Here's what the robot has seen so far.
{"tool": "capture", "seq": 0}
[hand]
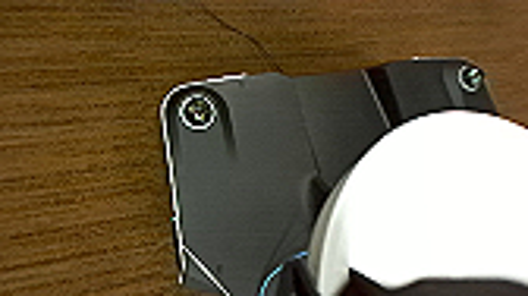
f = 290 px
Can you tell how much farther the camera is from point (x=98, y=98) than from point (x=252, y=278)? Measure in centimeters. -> 14.0
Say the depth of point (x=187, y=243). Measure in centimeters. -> 40.1
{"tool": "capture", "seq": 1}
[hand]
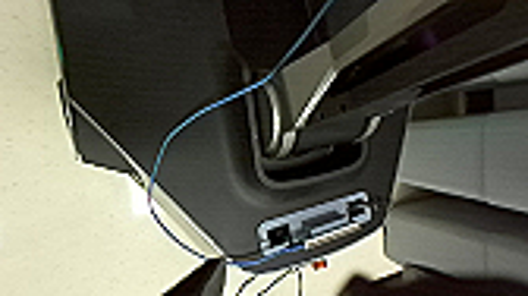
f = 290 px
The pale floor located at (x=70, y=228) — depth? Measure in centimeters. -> 64.8
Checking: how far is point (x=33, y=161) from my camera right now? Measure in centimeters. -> 60.7
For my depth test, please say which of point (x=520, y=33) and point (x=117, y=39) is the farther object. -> point (x=117, y=39)
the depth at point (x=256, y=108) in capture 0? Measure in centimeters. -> 47.6
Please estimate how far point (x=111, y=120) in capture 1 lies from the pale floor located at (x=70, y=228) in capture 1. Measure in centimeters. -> 42.6
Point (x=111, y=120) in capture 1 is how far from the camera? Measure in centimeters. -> 37.3
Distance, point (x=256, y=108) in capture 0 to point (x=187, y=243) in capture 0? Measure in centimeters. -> 23.4
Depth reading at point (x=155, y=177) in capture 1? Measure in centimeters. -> 38.2
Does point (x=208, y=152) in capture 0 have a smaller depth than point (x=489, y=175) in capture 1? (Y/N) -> Y
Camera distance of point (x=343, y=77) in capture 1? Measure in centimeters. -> 31.0
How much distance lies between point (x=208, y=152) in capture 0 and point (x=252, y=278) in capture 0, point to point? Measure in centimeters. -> 19.4
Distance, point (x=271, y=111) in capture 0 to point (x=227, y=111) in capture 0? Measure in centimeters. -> 7.4
